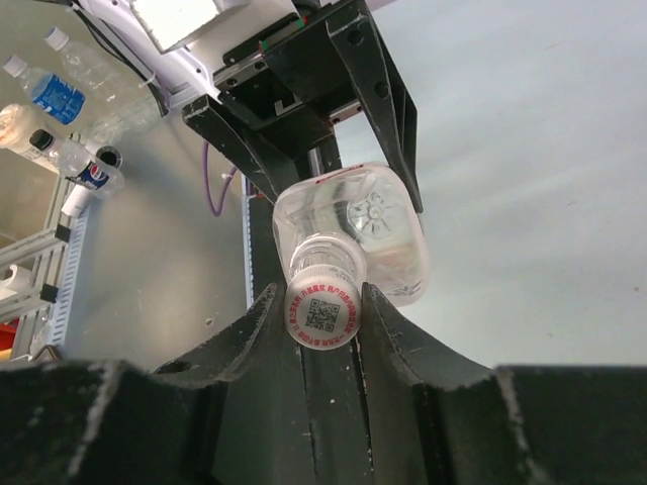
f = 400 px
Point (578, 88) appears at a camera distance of 47 cm.
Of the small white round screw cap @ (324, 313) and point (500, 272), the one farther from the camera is point (500, 272).
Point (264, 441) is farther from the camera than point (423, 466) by 2 cm.
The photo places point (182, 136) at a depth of 74 cm.
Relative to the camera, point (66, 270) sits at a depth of 70 cm.
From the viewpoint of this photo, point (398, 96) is 25 cm away.
